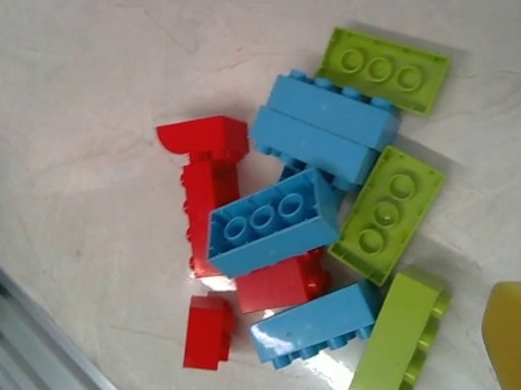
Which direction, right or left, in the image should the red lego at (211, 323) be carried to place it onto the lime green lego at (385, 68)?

right

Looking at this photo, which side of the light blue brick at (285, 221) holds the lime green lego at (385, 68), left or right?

right

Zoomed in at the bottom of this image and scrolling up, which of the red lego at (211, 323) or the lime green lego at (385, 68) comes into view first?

the red lego

